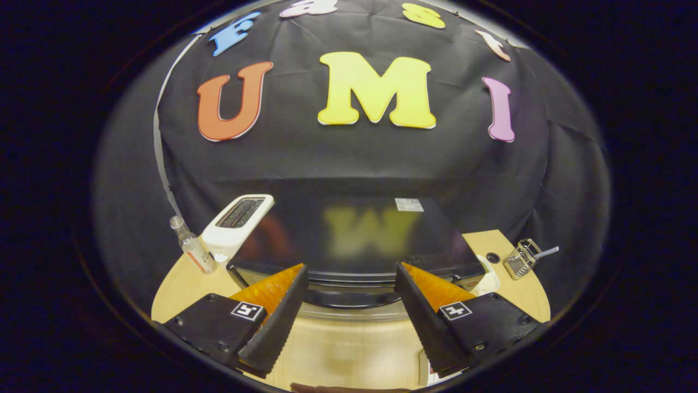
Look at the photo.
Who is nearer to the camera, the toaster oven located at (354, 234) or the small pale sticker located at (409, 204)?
the toaster oven
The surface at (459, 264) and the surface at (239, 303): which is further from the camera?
the surface at (459, 264)
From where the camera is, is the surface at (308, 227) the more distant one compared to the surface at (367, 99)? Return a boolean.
false
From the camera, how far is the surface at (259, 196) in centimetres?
40.4 centimeters, roughly.
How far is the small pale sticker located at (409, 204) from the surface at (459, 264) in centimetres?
It comes to 16.4 centimeters.
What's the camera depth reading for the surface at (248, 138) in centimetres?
42.3 centimeters from the camera.
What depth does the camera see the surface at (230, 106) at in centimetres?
36.3 centimeters.
